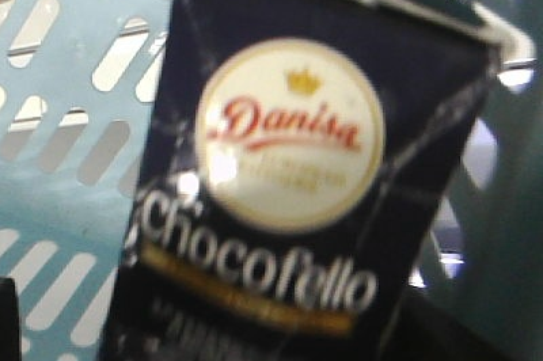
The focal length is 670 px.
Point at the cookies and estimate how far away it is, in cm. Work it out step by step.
Pixel: (287, 246)
Opposite edges: (133, 201), (414, 260)
Size in the image = sqrt((414 - 133)**2 + (260 - 201)**2) = 287 px
True size ~ 3.8 cm
Depth = focal length * true size / size in the image = 670 * 3.8 / 287 = 8.9 cm
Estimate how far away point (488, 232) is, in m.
0.112
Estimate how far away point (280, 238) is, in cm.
8.6
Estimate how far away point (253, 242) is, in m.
0.087
